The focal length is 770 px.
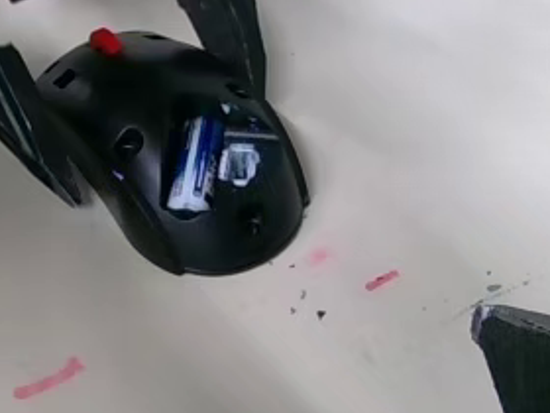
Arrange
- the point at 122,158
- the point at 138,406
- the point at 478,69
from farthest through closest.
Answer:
1. the point at 478,69
2. the point at 122,158
3. the point at 138,406

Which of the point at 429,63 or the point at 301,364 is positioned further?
the point at 429,63

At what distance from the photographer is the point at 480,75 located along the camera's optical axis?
0.958 ft

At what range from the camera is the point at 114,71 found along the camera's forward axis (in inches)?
9.71

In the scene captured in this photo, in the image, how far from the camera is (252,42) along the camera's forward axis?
26.4 centimetres

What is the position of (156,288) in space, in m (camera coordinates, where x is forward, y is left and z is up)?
(0.225, 0.036, -0.024)

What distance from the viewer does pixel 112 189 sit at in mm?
231

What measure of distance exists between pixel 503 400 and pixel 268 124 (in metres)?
0.153

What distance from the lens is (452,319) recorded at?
0.732 ft

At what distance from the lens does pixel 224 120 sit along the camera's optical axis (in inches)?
9.35

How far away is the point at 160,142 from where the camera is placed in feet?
0.753

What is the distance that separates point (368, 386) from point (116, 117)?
0.109 m

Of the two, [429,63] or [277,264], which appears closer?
[277,264]

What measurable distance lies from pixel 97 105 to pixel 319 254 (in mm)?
83

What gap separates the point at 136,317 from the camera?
21.7 cm

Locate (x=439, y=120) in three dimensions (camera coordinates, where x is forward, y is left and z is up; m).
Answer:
(0.276, -0.054, 0.028)

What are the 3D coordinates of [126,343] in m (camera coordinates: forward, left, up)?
(0.211, 0.042, -0.038)

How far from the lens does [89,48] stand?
26.1cm

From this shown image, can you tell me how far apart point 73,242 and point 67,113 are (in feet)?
0.141

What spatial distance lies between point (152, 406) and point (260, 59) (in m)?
0.126

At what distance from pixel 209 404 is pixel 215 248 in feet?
0.155

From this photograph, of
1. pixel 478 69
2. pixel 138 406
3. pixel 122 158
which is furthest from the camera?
pixel 478 69

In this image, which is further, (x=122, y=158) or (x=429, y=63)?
(x=429, y=63)
